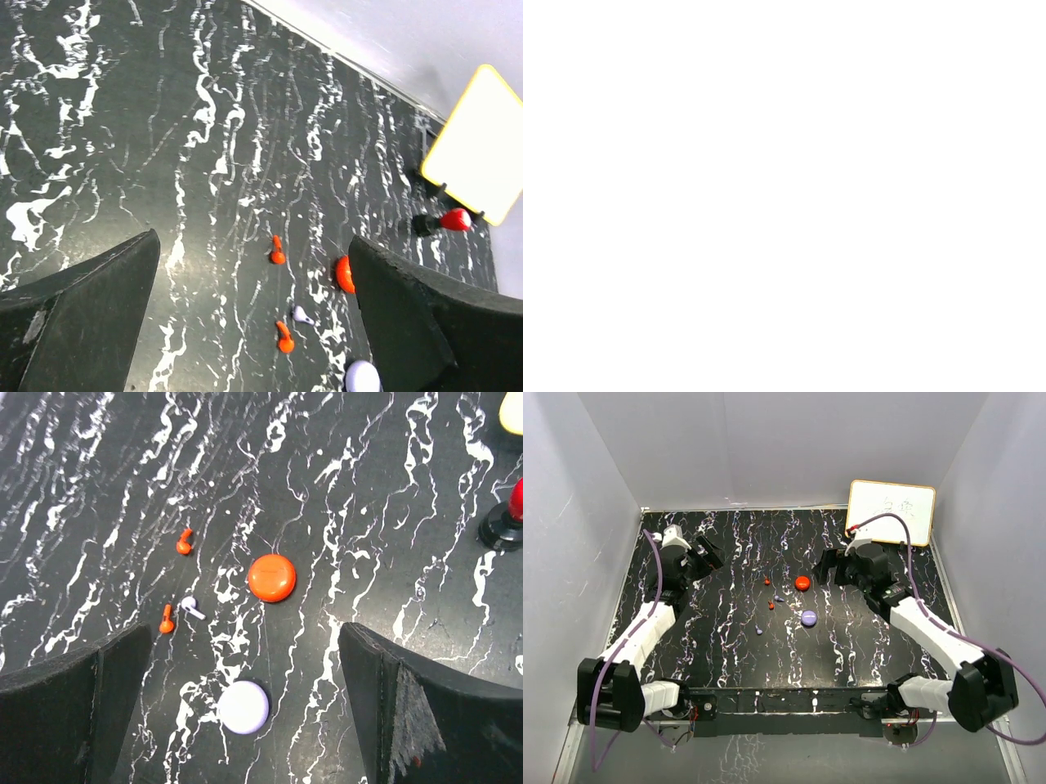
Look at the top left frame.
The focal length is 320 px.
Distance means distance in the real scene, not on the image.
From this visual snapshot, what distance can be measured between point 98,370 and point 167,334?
0.691 feet

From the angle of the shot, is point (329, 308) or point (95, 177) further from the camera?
point (329, 308)

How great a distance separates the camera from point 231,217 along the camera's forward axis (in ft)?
1.160

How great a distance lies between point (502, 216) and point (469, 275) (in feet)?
0.541

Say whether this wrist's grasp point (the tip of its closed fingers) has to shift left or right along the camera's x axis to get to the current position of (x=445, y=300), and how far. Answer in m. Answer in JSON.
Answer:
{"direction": "right", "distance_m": 0.045}

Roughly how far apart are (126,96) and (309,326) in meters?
0.324

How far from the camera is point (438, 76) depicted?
0.607 meters

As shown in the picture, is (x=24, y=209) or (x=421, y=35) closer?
(x=24, y=209)

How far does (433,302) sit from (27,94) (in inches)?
12.79

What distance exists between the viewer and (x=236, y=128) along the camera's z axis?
38.4 cm

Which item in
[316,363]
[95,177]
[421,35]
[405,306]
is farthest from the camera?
[421,35]

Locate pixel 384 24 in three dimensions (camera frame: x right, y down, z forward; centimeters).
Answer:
(20.5, -27.4, 50.0)

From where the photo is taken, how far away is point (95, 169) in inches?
11.26

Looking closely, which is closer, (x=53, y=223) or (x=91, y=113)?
(x=53, y=223)

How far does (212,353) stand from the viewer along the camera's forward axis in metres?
0.308

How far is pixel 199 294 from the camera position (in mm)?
314

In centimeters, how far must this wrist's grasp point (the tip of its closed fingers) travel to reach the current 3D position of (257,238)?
21.9

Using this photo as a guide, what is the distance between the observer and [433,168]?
553 millimetres

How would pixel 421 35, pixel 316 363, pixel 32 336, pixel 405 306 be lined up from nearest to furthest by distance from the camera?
pixel 32 336
pixel 405 306
pixel 316 363
pixel 421 35

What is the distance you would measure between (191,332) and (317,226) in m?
0.206

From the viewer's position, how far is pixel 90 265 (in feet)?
0.326

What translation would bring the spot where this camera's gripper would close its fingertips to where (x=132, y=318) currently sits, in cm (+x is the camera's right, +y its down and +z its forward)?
(-4.4, 2.6, -3.0)

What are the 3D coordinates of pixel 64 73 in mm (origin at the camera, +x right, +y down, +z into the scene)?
(-175, -113, 289)

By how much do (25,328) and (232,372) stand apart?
291 mm

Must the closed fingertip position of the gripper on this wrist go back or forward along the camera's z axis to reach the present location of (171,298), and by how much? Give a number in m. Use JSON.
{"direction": "forward", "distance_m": 0.149}

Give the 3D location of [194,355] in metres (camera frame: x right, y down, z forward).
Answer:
(-0.057, 0.148, 0.299)

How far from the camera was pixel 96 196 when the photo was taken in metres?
0.282
